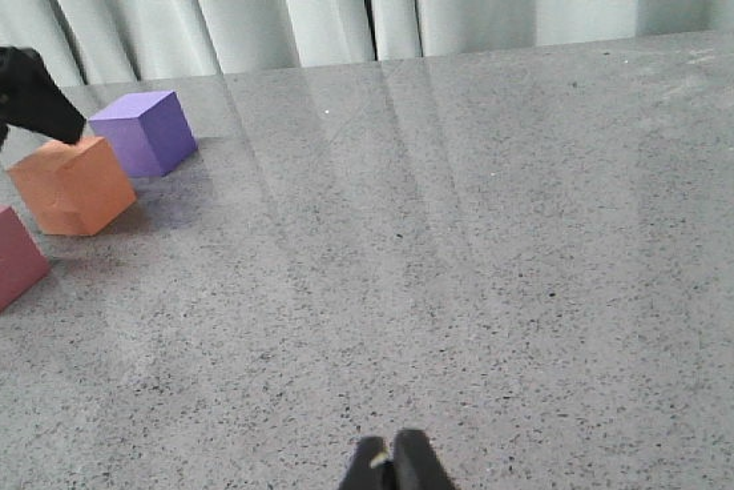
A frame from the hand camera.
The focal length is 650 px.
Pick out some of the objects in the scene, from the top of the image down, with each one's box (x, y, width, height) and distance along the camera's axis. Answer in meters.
purple cube: [89, 91, 108, 86]; 0.610 m
orange cube: [8, 137, 128, 99]; 0.536 m

